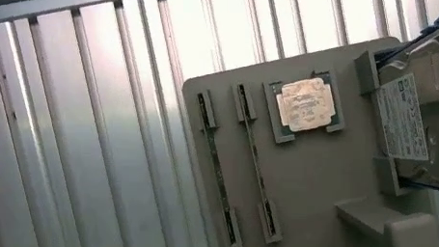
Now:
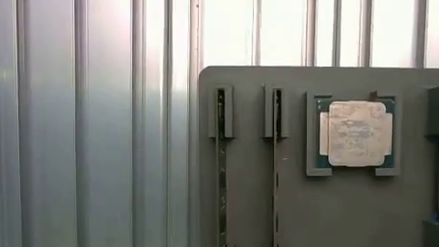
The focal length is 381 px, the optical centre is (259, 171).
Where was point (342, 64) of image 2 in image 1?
[286, 54]
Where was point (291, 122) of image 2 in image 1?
[257, 106]
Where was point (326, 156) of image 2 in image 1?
[288, 126]
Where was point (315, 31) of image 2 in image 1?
[260, 35]
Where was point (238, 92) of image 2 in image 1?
[213, 93]
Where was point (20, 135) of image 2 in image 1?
[61, 160]
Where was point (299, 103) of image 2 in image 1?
[259, 91]
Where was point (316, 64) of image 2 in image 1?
[267, 59]
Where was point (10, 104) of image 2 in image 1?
[49, 139]
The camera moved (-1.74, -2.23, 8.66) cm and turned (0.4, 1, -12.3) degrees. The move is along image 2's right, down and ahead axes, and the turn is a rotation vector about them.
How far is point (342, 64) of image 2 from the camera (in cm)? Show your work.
In image 1: (286, 54)
Lens distortion: small
Without the rotation = (286, 54) rotated by (-0.4, -1, 12.3) degrees = (303, 65)
Parallax in x = 303 − 342 = -39 px
Pixels from centre = 303 − 259 = 44 px
Depth = (focal length × move right − pixels from centre × move ahead) / parallax = (381 × (-1.74) − 44 × 8.66) / (-39) = (-662.94 − 381.04) / (-39) = -1043.98 / (-39) = 26.8 cm
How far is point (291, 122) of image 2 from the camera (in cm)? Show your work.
In image 1: (257, 106)
Lens distortion: small
Without the rotation = (257, 106) rotated by (-0.4, -1, 12.3) degrees = (264, 109)
Parallax in x = 264 − 291 = -27 px
Pixels from centre = 264 − 259 = 5 px
Depth = (focal length × move right − pixels from centre × move ahead) / parallax = (381 × (-1.74) − 5 × 8.66) / (-27) = (-662.94 − 43.3) / (-27) = -706.24 / (-27) = 26.2 cm
